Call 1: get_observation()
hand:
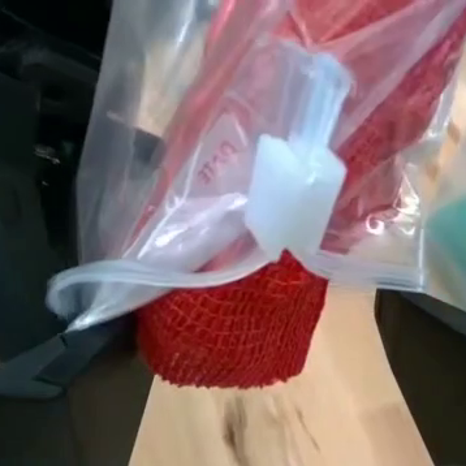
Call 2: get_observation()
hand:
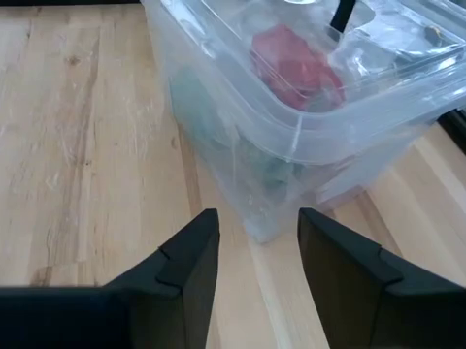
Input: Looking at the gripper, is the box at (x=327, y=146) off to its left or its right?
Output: right
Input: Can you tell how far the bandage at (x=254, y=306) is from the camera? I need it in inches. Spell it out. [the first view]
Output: four inches
